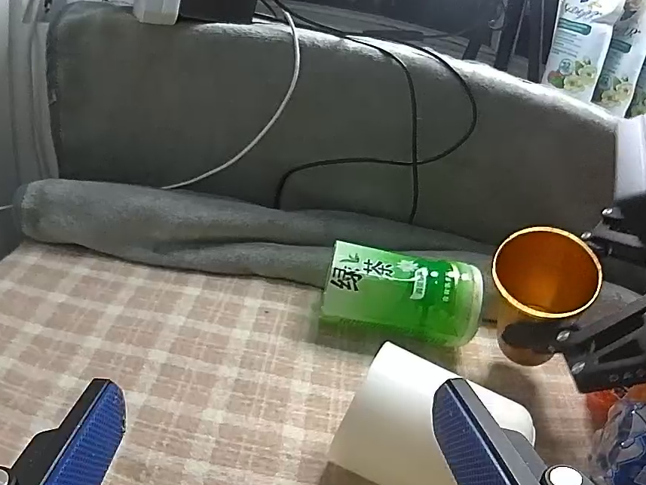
Please work out how wide the green bottle near (432, 300) is.
5.5 centimeters
Would you say the white cup near (386, 440) or the green bottle near (432, 300) is farther from the camera?
The green bottle
